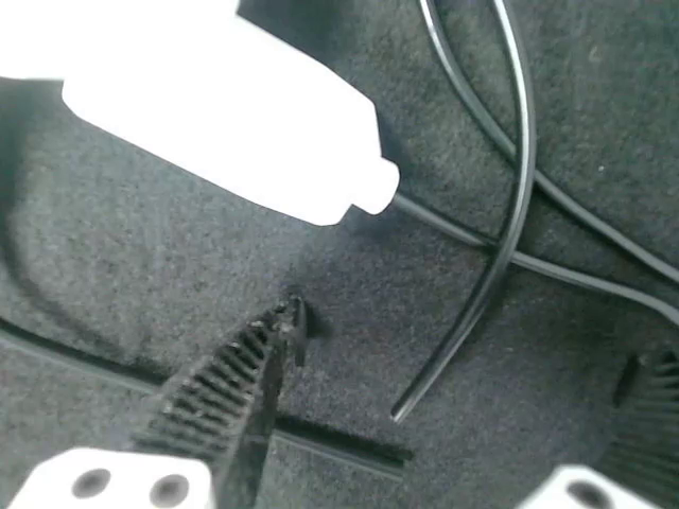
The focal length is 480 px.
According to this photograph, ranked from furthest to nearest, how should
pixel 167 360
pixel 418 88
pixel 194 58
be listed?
1. pixel 167 360
2. pixel 418 88
3. pixel 194 58

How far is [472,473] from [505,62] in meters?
0.102

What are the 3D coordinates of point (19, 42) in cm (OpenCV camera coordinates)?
(-5.3, -3.5, 8.1)

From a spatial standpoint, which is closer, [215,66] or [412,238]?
[215,66]

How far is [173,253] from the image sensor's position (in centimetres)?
11.1

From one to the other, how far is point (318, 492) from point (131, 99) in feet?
0.360

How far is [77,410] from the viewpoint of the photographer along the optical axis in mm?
126

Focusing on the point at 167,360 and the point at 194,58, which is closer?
the point at 194,58

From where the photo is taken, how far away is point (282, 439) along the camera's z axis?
0.127 meters

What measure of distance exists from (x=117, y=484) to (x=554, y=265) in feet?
0.307

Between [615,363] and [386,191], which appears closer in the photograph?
[386,191]

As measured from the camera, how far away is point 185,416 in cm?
8.7

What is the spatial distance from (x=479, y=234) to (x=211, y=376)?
6.4 centimetres

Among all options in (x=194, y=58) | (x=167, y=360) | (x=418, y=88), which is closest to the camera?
(x=194, y=58)

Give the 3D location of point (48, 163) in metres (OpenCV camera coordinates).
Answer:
(-0.062, -0.018, 0.106)

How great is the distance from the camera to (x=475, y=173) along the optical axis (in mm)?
103

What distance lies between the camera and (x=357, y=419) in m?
0.124

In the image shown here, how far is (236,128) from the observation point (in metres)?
0.075

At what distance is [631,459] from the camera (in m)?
0.083

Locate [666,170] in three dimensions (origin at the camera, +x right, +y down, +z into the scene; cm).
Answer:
(7.0, -1.6, 10.2)

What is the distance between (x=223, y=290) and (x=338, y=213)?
0.140 ft

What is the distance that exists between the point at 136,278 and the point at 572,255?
100 mm

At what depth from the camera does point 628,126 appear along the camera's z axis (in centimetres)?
9.9
